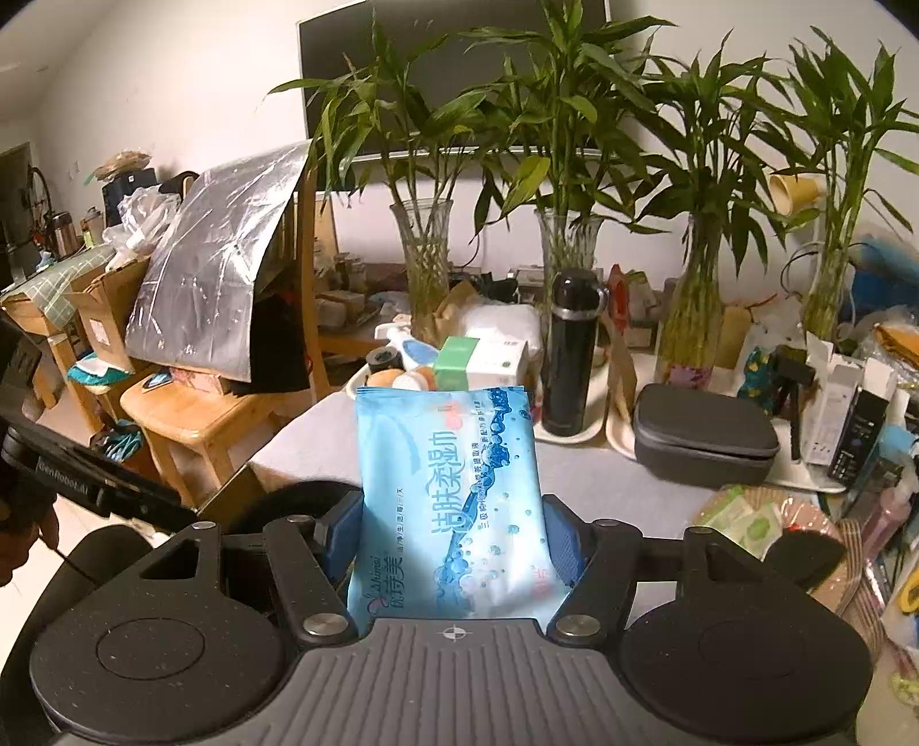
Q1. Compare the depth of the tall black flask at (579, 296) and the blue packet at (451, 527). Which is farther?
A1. The tall black flask.

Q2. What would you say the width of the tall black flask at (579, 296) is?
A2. Roughly 63 mm.

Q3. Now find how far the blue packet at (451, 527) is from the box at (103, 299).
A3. ~1163 mm

